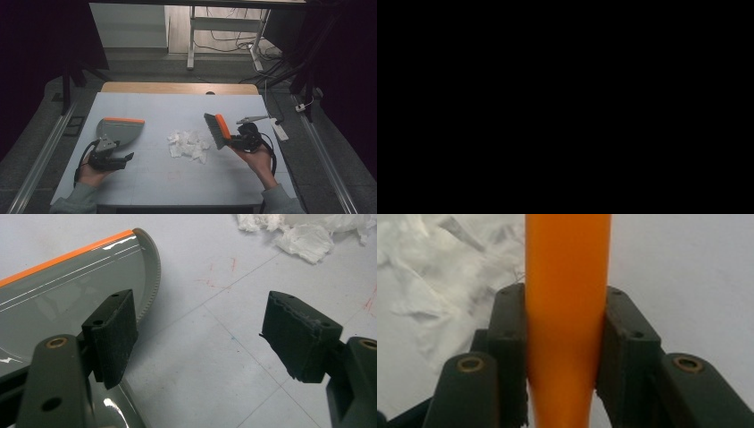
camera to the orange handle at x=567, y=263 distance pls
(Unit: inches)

about 3.2 in

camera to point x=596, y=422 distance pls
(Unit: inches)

about 7.1 in

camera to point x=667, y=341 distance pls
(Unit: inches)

about 7.5 in

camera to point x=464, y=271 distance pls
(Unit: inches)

about 8.4 in

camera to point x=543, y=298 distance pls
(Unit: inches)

about 3.4 in

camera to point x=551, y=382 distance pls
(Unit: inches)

about 3.6 in

